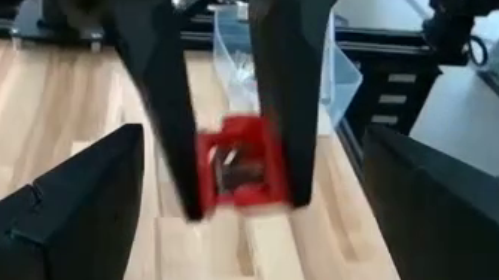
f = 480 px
### Robot, how far forward along the tool axis is the stapler located at (x=239, y=165) from your fingertips? Answer in mm.
5 millimetres

### what's the side-to-side gap from the fingers to the stapler located at (x=239, y=165)
Answer in mm.
4 millimetres left

